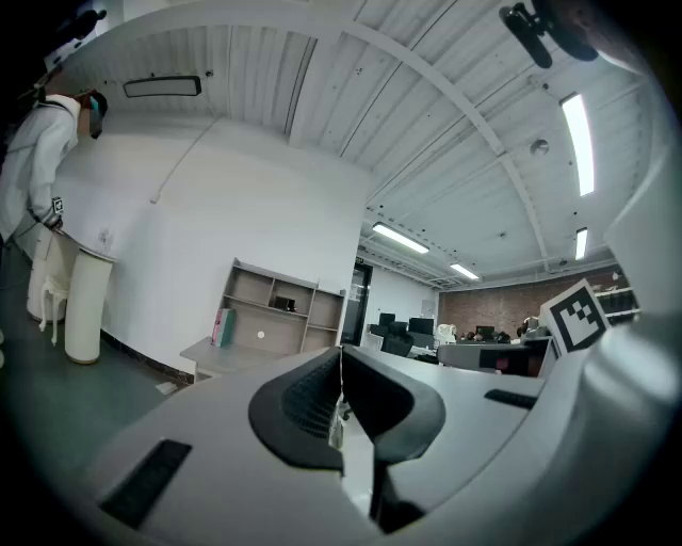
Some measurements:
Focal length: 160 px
Say how far the desk at <218, 351> is from the spot at <216, 365>. Report lengths in cm.
Answer:
19.9 centimeters
Is it the desk at <218, 351> or the spot at <216, 365> that's closer to the camera?
Answer:
The spot at <216, 365>
If you stretched a string from the spot at <282, 338> straight to the spot at <386, 208>, how long would it be? Report lengths in cm.
Answer:
248.4 centimeters
What distance separates the spot at <487, 311> from the spot at <368, 360>? Report lengths in cm.
Answer:
577.3 centimeters
